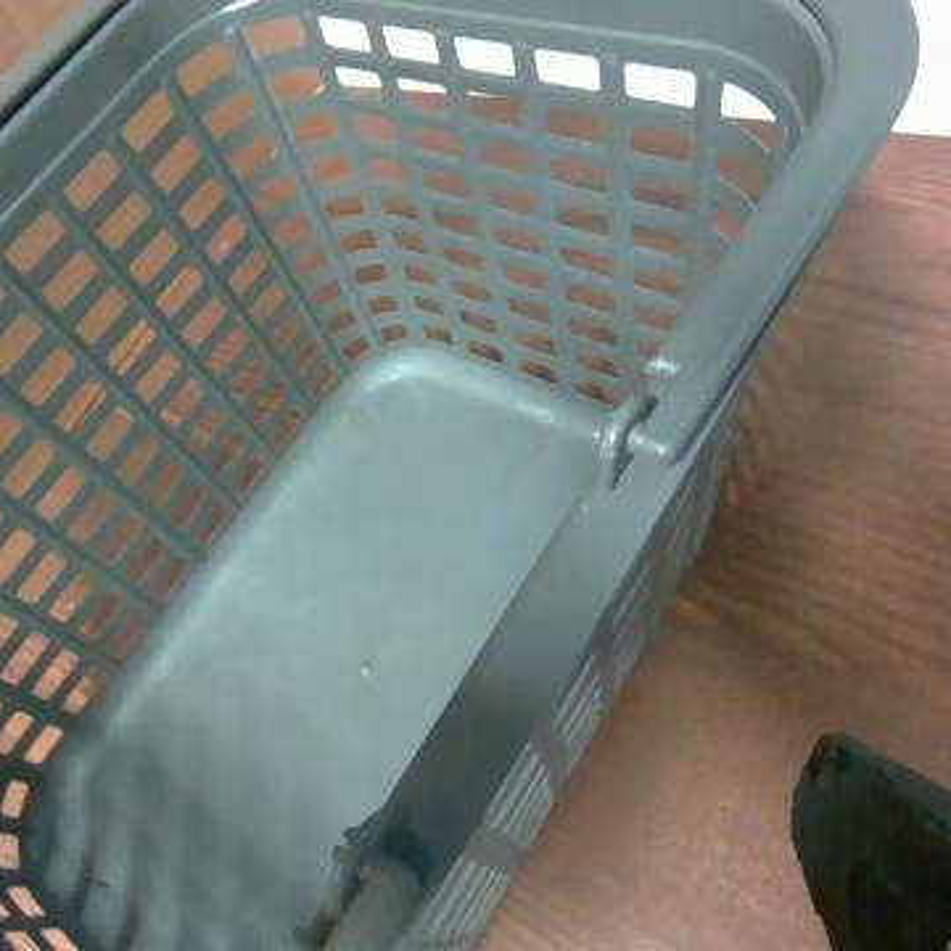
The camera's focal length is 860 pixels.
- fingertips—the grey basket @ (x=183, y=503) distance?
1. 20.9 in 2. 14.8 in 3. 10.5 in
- 2
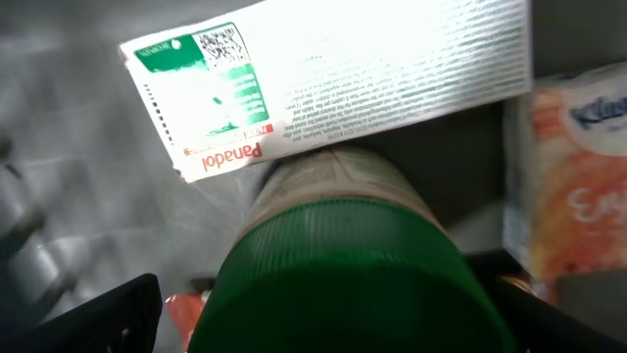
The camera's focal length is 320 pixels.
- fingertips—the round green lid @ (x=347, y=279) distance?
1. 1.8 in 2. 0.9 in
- 1
